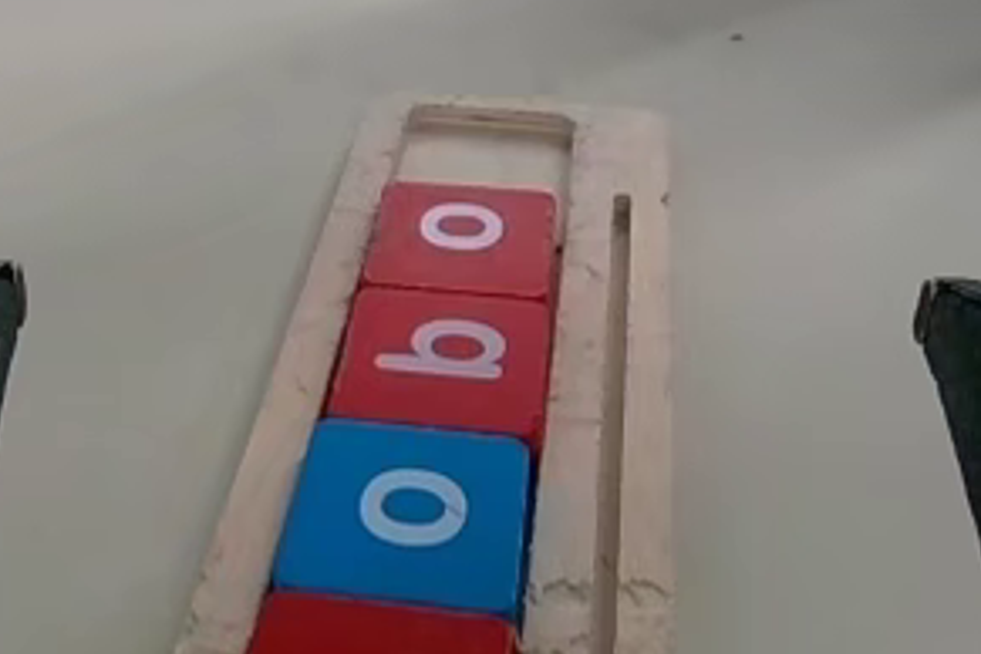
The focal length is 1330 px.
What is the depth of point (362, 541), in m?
0.161
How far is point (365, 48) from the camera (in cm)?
29.4
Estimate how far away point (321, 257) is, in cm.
22.0
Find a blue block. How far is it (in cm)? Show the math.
Pixel: (406, 514)
Endpoints: (294, 499), (525, 530)
Span in pixels = √((525 - 294)² + (530 - 499)²) = 233 px
Actual span ≈ 2.9 cm
Depth = focal length · actual span / span in pixels = 1330 · 2.9 / 233 = 16.6 cm
